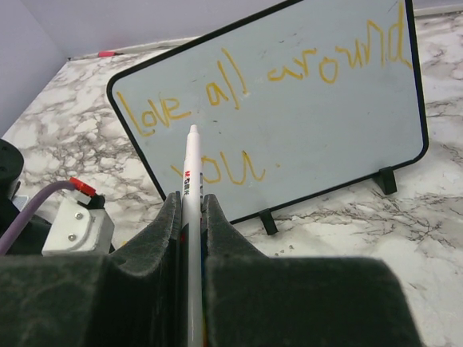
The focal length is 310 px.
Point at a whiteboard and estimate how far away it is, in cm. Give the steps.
Pixel: (300, 94)
Endpoints: (147, 168), (417, 52)
Size in pixels = sqrt((417 - 147)^2 + (168 - 52)^2) = 294 px
True size ≈ 29.5 cm
Depth = focal length * true size / size in pixels = 310 * 29.5 / 294 = 31.1 cm
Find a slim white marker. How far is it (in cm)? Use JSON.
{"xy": [192, 173], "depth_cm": 15.4}
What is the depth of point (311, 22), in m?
0.29
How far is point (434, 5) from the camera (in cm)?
52.7
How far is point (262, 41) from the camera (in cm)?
29.2
